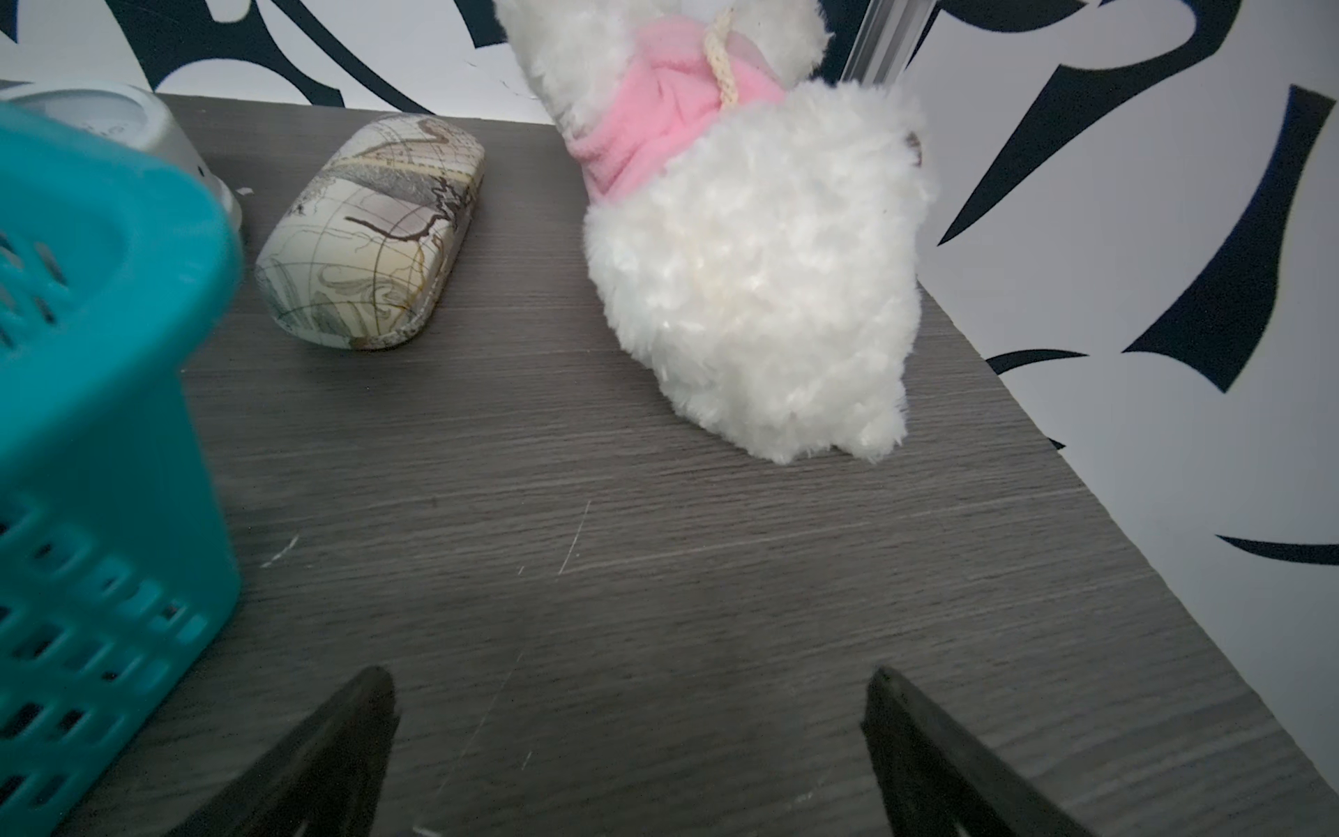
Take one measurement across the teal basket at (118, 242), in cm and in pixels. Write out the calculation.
Real size ≈ 12.5 cm
Edge pixels: (120, 147), (120, 750)
Size in the image = 750 − 147 = 603 px
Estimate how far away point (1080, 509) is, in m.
0.208
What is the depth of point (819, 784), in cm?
13.0
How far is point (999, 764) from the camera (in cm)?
6.4
